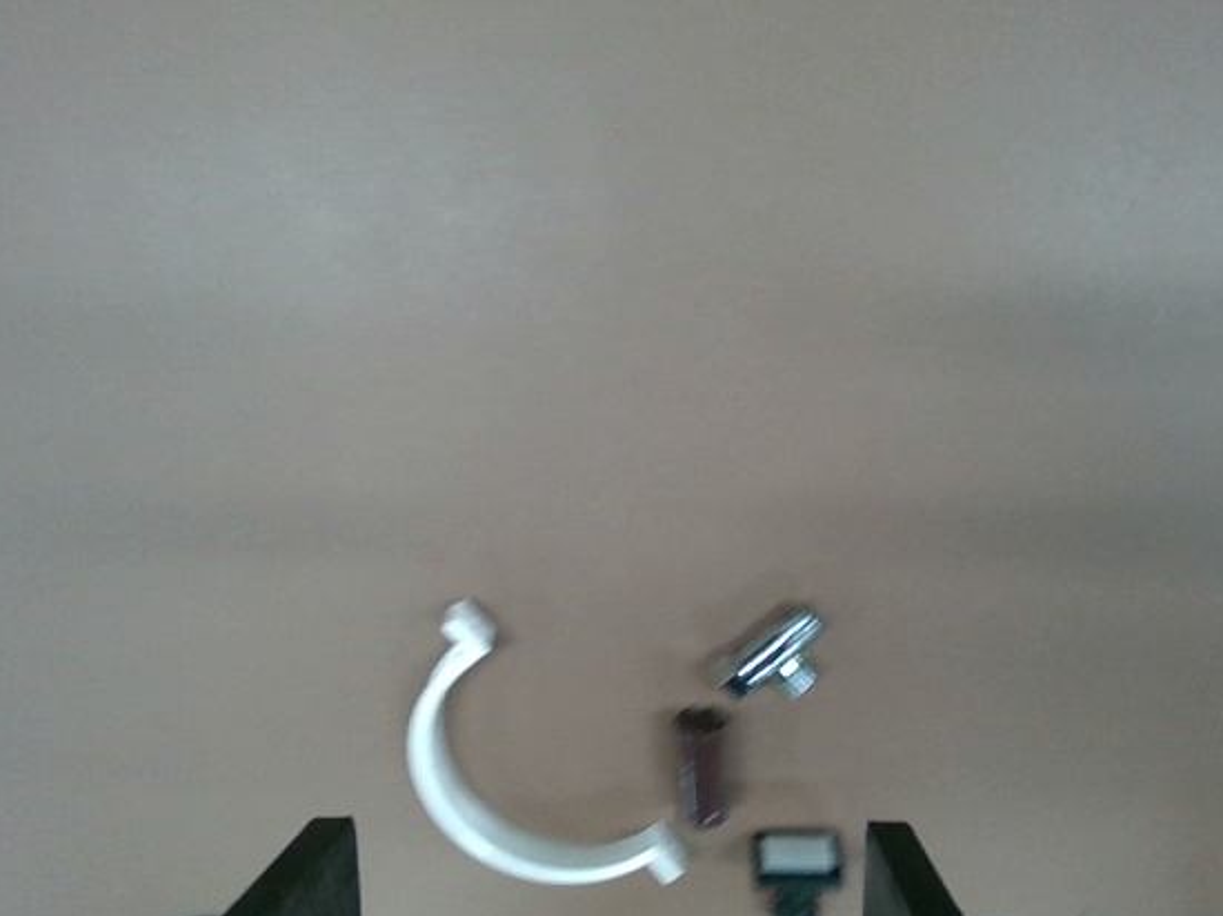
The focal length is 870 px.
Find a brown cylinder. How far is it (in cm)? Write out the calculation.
Location: (699, 723)
Edges: (701, 708), (701, 828)
Span in the image = 828 - 708 = 120 px
Physical span ~ 6.8 cm
Distance from the camera = focal length * physical span / span in the image = 870 * 6.8 / 120 = 49.3 cm
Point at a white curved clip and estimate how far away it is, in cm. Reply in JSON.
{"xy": [503, 845], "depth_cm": 50.0}
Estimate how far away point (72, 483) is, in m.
0.457
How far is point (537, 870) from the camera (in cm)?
49.6
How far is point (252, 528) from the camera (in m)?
0.460
